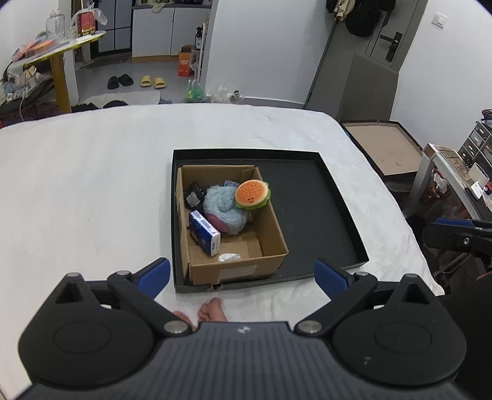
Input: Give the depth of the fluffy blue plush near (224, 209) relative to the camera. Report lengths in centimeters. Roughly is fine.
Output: 40 cm
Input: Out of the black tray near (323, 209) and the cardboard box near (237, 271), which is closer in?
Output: The cardboard box
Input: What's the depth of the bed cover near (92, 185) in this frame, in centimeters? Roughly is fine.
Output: 46 cm
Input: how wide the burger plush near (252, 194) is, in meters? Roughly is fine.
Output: 0.06 m
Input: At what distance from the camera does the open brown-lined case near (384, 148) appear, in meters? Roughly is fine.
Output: 0.83 m
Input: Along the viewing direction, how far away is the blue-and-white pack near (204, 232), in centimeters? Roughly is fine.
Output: 38 cm
